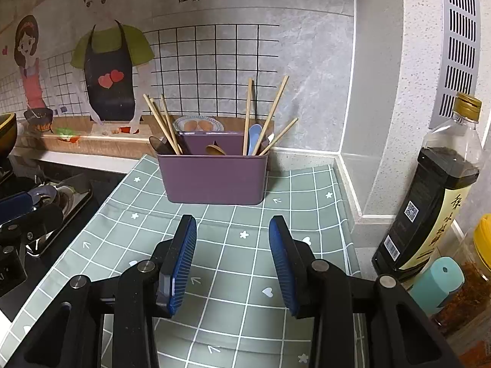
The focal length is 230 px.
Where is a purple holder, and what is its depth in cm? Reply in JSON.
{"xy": [232, 178], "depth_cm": 39.3}
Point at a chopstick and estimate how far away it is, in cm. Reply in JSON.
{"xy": [295, 119], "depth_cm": 43.8}
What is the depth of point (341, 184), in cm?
39.7
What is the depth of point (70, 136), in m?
0.597
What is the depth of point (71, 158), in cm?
58.9
